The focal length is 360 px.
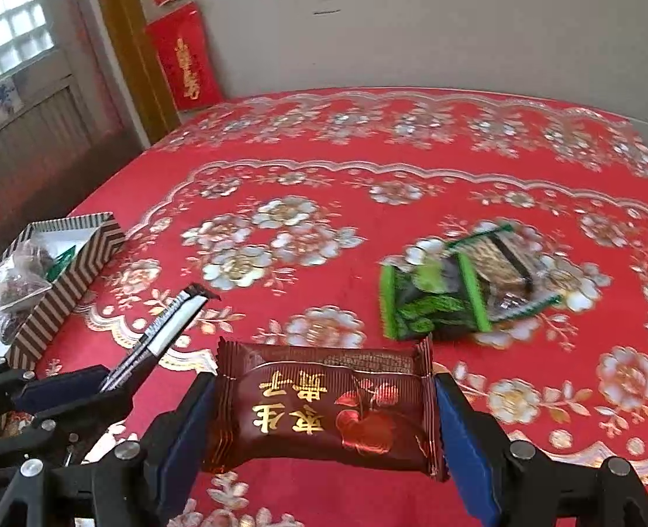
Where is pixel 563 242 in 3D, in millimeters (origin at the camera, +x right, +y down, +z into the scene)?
(193, -20, 244)

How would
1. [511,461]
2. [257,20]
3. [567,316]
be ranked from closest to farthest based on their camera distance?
[511,461] < [567,316] < [257,20]

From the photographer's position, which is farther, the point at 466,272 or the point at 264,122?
the point at 264,122

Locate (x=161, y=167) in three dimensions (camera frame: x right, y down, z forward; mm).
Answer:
(-252, -151, 507)

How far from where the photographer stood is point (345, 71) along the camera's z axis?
61.0cm

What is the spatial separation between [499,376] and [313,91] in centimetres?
62.4

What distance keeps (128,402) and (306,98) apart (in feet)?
1.951

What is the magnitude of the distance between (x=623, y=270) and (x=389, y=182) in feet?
0.761

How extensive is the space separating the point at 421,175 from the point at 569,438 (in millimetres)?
275

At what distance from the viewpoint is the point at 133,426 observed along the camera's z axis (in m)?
0.194

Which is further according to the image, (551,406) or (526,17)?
(526,17)

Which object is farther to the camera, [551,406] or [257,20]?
[257,20]

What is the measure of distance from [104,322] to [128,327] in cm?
3.3

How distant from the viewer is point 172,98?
2.611ft

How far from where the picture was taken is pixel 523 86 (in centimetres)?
49.3

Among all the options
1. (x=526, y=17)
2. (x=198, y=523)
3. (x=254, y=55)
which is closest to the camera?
(x=198, y=523)

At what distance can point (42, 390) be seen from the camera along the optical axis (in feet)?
0.433

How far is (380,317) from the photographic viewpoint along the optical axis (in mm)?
228

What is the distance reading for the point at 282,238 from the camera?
0.308 meters

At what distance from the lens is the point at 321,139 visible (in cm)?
45.3

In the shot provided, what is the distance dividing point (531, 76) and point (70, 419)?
700 millimetres

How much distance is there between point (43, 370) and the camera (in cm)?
24.1

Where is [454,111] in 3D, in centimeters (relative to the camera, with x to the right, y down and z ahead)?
(18.9, -22.2, 46.6)
